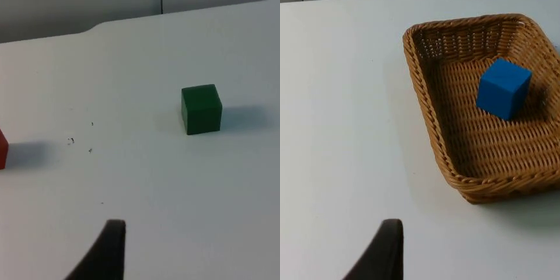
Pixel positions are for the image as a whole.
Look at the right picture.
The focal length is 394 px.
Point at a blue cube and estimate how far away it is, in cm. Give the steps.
Position in the image: (502, 88)
Endpoints: (492, 113), (513, 63)
Size in the image = √((513 − 492)² + (113 − 63)²) = 54 px
True size ≈ 7.0 cm
Distance = focal length × true size ÷ size in the image = 394 × 7.0 ÷ 54 = 51.1 cm
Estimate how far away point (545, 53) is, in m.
0.54
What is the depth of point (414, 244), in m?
0.42
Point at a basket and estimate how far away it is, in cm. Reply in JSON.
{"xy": [426, 106], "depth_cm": 46.7}
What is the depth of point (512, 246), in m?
0.42
